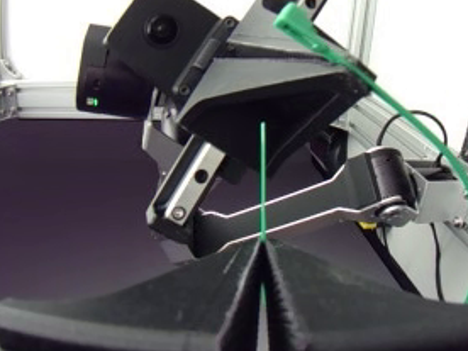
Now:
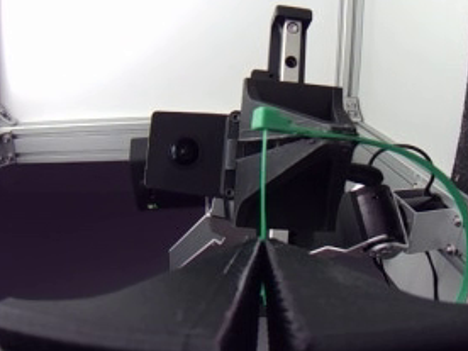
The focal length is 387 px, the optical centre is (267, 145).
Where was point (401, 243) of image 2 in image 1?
[411, 208]
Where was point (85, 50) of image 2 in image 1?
[97, 6]
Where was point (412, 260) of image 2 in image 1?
[417, 231]
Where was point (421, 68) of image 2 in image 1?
[435, 45]
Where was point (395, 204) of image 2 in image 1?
[407, 171]
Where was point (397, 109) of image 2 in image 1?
[408, 84]
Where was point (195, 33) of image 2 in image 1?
out of view
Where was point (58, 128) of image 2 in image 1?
[64, 83]
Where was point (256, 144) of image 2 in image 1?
moved
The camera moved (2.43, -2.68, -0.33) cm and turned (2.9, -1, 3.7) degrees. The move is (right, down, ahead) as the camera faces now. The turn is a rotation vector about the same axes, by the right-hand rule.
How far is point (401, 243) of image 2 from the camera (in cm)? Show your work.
In image 1: (411, 208)
Lens distortion: too large to triangulate
Estimated depth ≈ 40.0 cm
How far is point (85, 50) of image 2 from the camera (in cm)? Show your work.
In image 1: (97, 6)
Lens distortion: too large to triangulate
Estimated depth ≈ 68.9 cm
